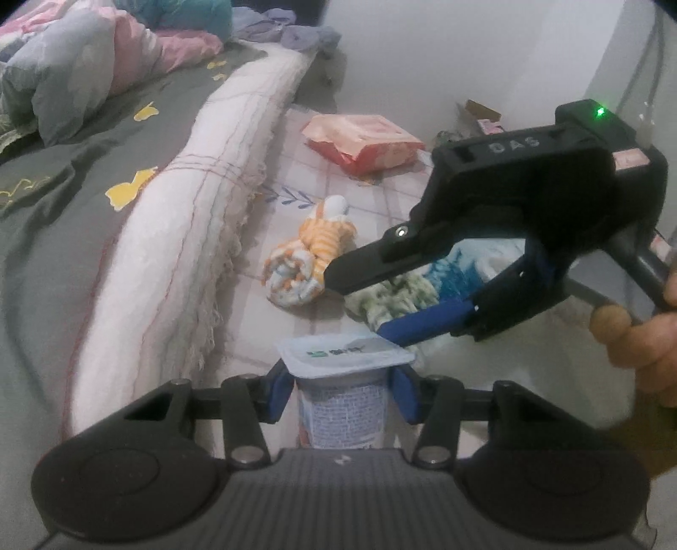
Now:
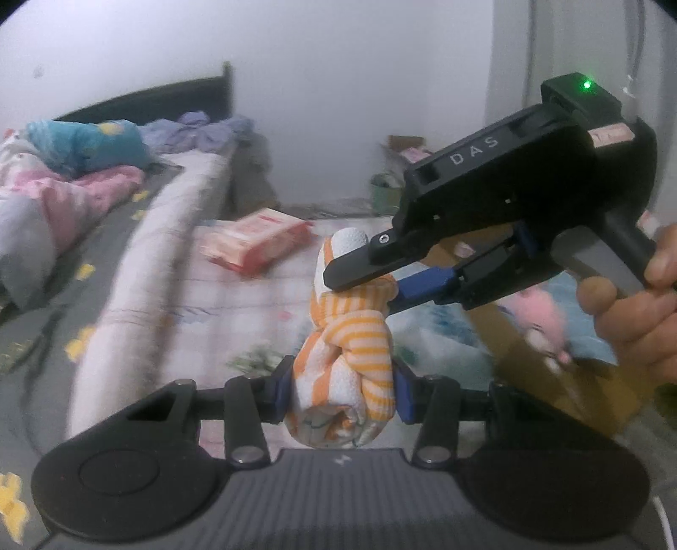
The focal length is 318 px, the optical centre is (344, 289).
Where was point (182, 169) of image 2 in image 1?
[266, 54]
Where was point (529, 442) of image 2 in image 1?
on the gripper
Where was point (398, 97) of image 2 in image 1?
[490, 67]
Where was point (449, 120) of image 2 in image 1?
[533, 108]
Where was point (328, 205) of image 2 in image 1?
hidden
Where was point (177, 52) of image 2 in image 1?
out of view
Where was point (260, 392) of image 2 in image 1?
on the gripper
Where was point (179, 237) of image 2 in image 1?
[277, 108]
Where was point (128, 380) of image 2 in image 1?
[208, 255]
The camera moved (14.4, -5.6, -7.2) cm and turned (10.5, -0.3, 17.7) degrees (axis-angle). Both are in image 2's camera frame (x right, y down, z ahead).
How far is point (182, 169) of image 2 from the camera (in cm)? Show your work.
In image 1: (266, 54)
Lens distortion: too large to triangulate
Estimated depth ≈ 97.6 cm
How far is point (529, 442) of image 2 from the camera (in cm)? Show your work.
In image 1: it moves with the camera, so can't triangulate
Estimated depth ≈ 5.8 cm
